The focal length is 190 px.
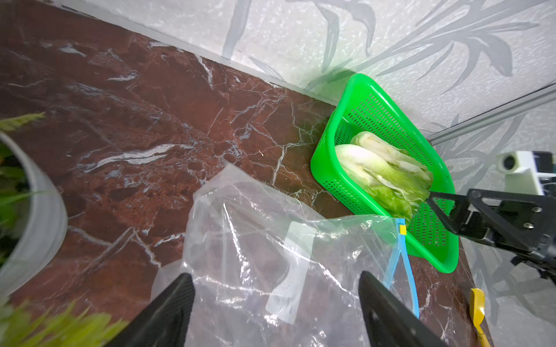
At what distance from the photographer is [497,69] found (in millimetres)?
480

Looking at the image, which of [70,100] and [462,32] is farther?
[462,32]

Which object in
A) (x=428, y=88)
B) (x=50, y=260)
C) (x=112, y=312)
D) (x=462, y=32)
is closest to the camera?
(x=50, y=260)

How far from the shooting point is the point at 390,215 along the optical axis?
1.059 ft

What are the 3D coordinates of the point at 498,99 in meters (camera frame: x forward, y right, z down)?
(0.583, 0.665, -0.206)

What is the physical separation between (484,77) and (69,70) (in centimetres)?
84.4

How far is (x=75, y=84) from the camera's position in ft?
0.80

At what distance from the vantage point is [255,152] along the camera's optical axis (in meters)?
0.34

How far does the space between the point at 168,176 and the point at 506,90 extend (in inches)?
34.41

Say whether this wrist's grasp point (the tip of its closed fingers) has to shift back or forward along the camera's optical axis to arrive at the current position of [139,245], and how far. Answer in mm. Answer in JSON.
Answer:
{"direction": "forward", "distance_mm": 134}

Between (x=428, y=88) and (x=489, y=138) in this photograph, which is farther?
(x=489, y=138)

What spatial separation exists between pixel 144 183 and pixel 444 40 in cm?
59.6

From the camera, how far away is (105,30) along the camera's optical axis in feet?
0.91

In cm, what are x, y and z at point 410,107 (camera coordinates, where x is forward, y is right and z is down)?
(59.5, 40.6, -18.7)

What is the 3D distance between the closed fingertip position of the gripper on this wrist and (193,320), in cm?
19.7

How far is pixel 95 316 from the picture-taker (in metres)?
0.20

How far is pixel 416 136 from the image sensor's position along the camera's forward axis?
465 millimetres

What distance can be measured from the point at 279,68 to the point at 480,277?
857mm

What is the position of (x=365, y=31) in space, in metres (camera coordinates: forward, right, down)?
(0.369, 0.168, -0.250)

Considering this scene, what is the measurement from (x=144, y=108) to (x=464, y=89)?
76.4 cm

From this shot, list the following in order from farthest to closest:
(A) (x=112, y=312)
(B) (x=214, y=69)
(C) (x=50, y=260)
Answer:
(B) (x=214, y=69) > (A) (x=112, y=312) > (C) (x=50, y=260)

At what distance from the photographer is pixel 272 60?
408 millimetres

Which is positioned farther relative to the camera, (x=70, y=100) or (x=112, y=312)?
(x=70, y=100)

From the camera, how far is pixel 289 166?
14.62 inches

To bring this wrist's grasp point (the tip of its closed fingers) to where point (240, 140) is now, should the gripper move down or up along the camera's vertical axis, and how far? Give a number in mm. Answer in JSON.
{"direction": "up", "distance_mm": 103}

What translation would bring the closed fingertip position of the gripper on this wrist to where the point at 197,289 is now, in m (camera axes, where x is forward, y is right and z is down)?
(0.140, -0.097, 0.083)

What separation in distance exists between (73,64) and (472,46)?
709 millimetres
